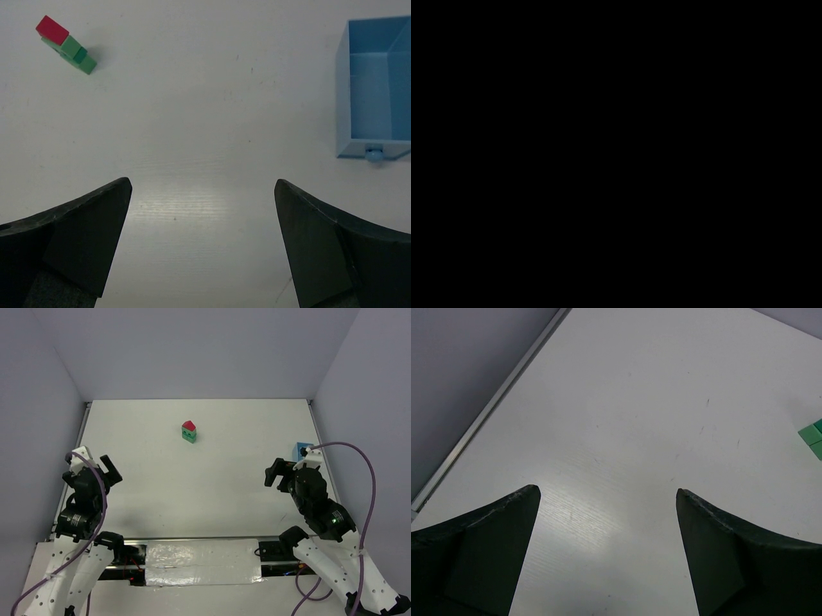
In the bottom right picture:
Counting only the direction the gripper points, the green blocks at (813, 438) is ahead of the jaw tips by 22 centimeters.
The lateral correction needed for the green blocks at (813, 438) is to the right.
